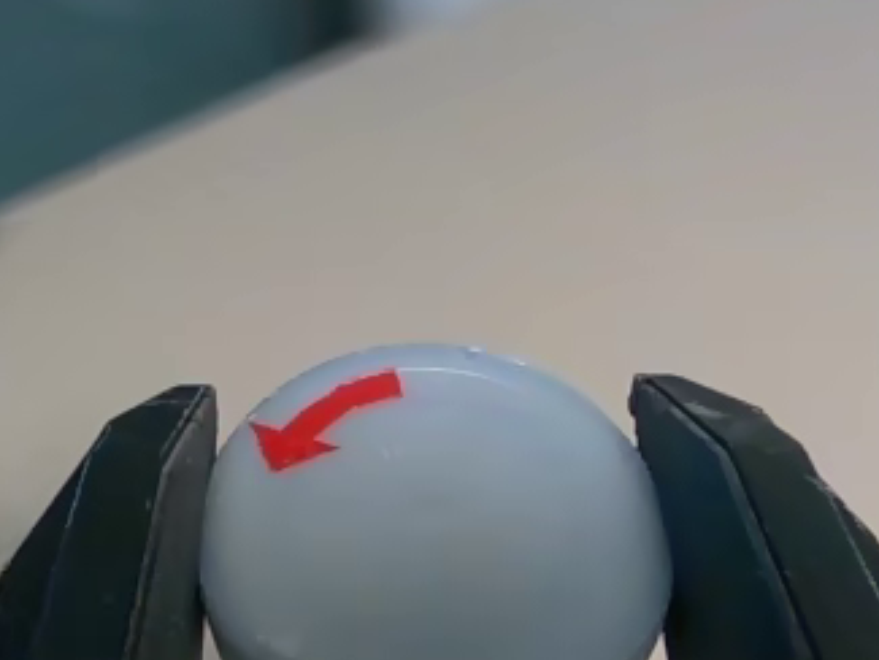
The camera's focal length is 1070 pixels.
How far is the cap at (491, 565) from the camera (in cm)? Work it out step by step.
Physical size ≈ 4.9 cm
Opposite edges: (201, 565), (669, 565)
Apparent size = 669 − 201 = 468 px
Distance from the camera = focal length × physical size / apparent size = 1070 × 4.9 / 468 = 11.2 cm
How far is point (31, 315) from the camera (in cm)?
67.7
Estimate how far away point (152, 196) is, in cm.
79.0
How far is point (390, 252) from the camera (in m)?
0.66
